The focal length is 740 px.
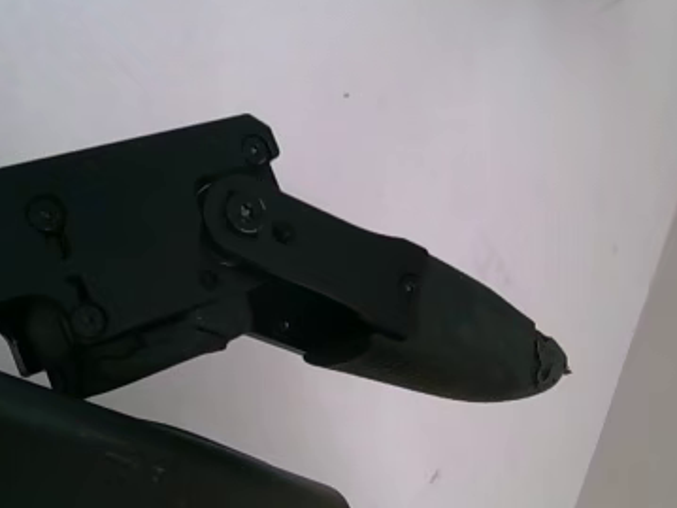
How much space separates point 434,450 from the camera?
15.17 inches

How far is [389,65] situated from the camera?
327 mm

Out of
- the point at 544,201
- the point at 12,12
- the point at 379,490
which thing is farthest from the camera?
the point at 544,201

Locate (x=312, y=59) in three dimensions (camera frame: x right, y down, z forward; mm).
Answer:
(-11, -74, 290)

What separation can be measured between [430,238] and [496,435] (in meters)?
0.145

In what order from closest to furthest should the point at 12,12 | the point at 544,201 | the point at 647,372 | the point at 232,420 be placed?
the point at 12,12, the point at 232,420, the point at 544,201, the point at 647,372

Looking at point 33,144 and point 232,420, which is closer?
point 33,144

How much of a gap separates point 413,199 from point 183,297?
0.893 ft

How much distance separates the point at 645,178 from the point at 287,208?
1.776ft

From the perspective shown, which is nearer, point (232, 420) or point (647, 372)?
point (232, 420)

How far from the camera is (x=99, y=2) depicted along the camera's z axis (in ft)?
0.717

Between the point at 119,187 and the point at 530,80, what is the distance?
1.243 feet

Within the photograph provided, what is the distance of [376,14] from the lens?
1.041ft

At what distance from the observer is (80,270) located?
0.077 metres

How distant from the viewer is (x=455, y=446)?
1.315 ft

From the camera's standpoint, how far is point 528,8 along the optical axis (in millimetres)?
418

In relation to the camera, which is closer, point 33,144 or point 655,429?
point 33,144

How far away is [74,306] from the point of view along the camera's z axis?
7.6 cm

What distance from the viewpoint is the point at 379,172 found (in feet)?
1.076

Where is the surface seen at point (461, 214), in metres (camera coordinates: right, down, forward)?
(0.062, -0.020, 0.384)

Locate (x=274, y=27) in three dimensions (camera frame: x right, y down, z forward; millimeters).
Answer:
(-24, -82, 273)

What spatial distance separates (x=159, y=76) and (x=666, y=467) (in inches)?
19.57

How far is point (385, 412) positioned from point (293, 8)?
0.602 feet
